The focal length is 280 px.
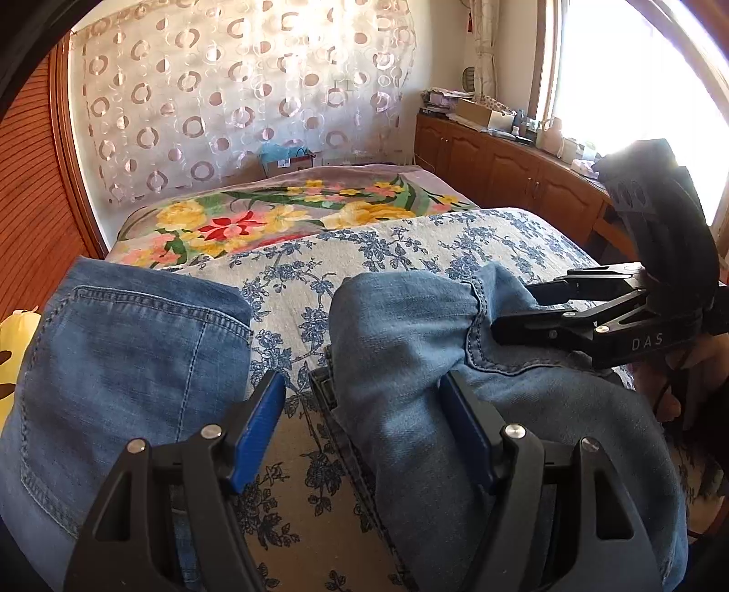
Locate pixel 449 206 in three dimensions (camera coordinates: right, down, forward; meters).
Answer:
(0.332, -0.369, 0.988)

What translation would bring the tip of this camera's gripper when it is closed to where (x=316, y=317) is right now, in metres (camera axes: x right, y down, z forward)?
(-0.033, -0.024, 0.069)

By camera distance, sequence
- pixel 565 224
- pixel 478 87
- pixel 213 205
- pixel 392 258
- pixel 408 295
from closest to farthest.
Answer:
pixel 408 295
pixel 392 258
pixel 213 205
pixel 565 224
pixel 478 87

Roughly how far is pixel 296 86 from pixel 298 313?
1.806 metres

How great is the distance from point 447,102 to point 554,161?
0.920 m

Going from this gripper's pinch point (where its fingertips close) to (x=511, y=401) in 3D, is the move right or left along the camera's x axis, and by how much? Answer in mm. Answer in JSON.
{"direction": "right", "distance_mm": 68}

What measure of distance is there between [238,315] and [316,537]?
131mm

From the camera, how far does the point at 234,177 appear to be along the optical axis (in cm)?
155.8

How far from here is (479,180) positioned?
1483 millimetres

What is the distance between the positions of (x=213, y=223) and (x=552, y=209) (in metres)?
1.466

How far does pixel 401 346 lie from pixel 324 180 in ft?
3.715

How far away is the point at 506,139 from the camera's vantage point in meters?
1.248

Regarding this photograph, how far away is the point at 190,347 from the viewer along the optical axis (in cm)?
12.6

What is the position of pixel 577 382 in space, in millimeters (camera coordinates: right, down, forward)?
(103, 38, 101)

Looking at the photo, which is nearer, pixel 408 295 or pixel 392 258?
pixel 408 295

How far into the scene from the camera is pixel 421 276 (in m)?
0.139

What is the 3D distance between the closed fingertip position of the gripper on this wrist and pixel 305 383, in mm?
48

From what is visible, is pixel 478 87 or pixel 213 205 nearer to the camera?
pixel 213 205

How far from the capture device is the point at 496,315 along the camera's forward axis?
0.506 feet

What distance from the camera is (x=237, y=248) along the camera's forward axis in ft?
2.391

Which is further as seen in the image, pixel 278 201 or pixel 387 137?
pixel 387 137

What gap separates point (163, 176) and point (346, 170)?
1.235m

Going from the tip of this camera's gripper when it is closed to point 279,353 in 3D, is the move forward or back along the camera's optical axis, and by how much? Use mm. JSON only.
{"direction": "forward", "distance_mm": 45}

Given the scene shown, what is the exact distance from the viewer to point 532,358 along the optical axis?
0.126 m

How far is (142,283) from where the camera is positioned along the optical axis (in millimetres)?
133

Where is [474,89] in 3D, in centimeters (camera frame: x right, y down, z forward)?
(80.6, -153.4, 145.8)

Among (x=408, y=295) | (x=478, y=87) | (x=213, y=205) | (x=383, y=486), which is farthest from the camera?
(x=478, y=87)
